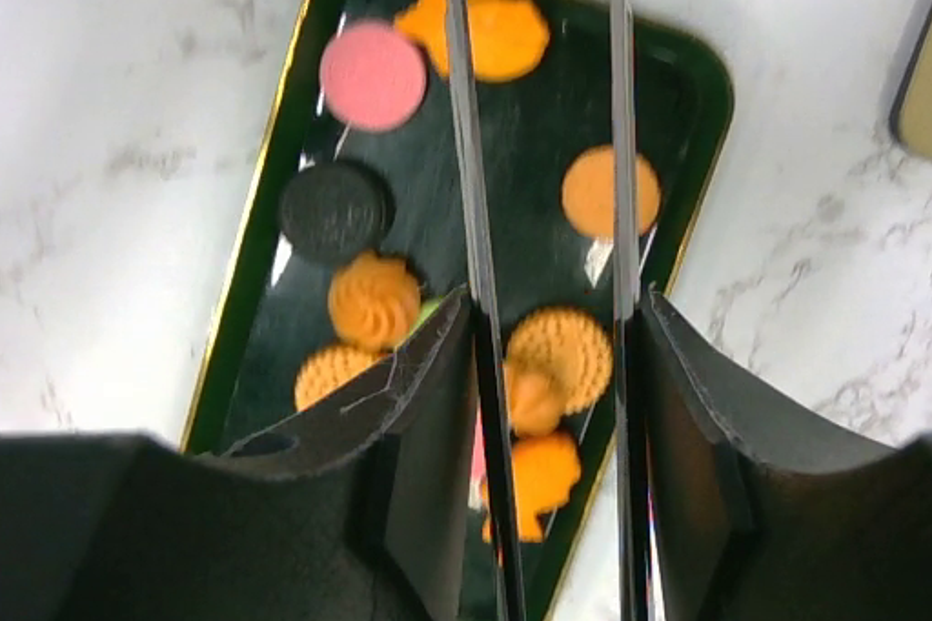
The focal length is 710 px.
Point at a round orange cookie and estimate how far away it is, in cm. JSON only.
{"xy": [374, 297], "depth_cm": 30.5}
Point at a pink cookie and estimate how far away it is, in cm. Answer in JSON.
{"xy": [374, 75], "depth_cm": 30.2}
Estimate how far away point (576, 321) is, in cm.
31.8
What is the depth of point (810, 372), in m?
0.343
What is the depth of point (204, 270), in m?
0.322
